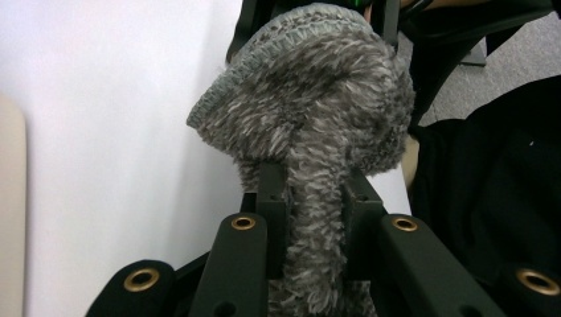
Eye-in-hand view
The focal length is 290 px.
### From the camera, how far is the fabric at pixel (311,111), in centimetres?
8.8

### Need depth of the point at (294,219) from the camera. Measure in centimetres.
8.2

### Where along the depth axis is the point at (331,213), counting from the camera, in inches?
3.2

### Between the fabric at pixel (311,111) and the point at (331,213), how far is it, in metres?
0.031

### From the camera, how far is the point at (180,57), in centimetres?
32.5

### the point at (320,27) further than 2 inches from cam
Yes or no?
Yes.

